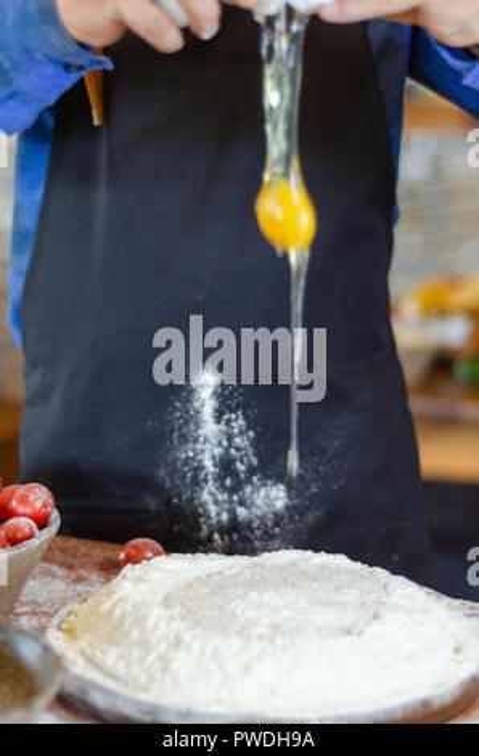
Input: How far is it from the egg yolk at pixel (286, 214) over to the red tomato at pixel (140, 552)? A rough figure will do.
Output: 278 mm.
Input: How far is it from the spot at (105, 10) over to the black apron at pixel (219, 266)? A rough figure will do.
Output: 239 mm.
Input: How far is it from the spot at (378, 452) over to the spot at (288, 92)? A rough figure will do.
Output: 356 mm.
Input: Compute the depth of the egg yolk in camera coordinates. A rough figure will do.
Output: 919 mm.
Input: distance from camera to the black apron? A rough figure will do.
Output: 1149 mm.
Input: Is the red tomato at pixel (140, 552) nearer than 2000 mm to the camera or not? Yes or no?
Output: Yes.
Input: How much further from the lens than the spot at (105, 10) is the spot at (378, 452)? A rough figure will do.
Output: 199 mm.
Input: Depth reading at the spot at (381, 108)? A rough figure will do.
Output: 1193 mm.
